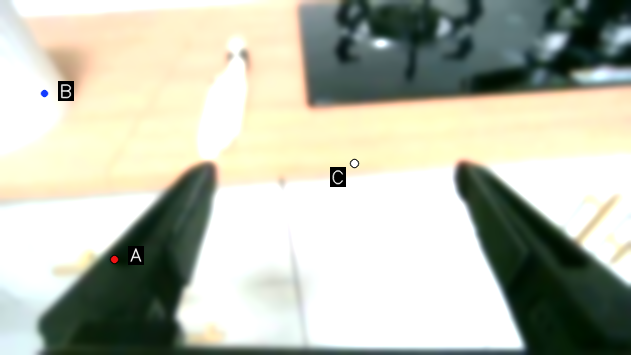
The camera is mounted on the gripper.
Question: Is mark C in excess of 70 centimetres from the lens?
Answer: no

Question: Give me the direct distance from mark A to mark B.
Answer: about 38.7 centimetres

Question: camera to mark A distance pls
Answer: about 7.9 centimetres

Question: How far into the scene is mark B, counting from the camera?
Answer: about 35.4 centimetres

